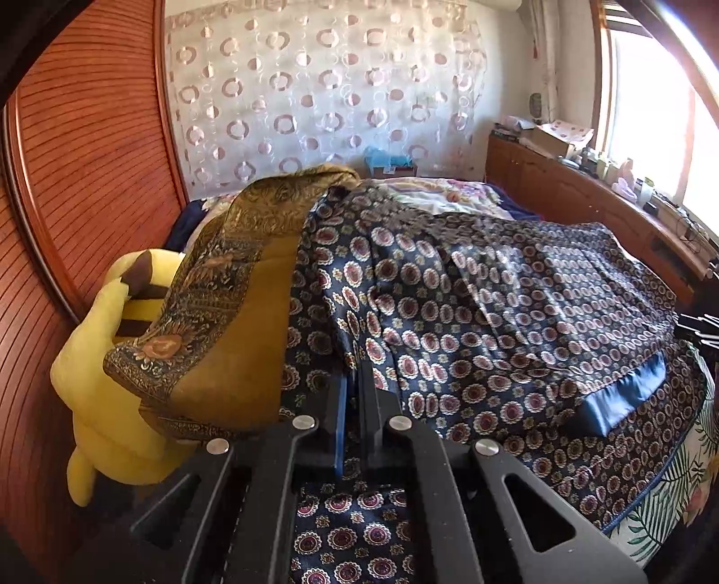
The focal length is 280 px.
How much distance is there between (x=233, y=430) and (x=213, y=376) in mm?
30

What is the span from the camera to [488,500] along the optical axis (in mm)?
48

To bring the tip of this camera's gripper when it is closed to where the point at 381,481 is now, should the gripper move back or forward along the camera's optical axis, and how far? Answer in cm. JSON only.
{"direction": "back", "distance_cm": 6.5}

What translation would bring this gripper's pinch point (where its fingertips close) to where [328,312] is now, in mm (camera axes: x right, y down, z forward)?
(-12, -30, 6)

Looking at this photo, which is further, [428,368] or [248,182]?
[248,182]

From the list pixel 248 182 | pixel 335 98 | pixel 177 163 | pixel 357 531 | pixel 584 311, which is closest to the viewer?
pixel 357 531

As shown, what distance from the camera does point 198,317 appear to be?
0.588ft

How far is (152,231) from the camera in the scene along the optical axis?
0.678 meters

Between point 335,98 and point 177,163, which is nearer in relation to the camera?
point 177,163

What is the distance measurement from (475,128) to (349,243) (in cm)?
215.7

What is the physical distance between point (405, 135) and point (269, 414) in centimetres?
200.9

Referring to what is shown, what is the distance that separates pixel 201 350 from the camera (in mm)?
149

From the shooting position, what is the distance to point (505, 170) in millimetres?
1674

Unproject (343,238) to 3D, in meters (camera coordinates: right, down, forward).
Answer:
(-0.005, -0.040, 0.169)

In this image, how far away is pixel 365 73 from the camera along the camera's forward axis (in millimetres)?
1340

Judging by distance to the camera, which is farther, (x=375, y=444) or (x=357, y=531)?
(x=357, y=531)

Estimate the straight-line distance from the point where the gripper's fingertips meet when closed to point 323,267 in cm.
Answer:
5.9

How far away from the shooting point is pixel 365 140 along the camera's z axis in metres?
1.669

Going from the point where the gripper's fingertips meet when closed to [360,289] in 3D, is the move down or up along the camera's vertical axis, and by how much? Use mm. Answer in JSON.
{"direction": "up", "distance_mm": 43}

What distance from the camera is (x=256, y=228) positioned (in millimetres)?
258

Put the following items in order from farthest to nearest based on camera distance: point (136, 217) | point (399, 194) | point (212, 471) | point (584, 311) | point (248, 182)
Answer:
1. point (248, 182)
2. point (399, 194)
3. point (136, 217)
4. point (584, 311)
5. point (212, 471)

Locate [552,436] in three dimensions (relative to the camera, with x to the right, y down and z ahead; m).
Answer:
(0.137, 0.091, 0.137)

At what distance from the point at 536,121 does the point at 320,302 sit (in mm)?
2444

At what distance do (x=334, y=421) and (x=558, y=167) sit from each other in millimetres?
1865

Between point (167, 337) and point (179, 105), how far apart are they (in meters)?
1.961

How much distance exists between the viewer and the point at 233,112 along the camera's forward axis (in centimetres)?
136.0

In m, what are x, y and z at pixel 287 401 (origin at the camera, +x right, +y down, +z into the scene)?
(-0.030, 0.046, 0.121)
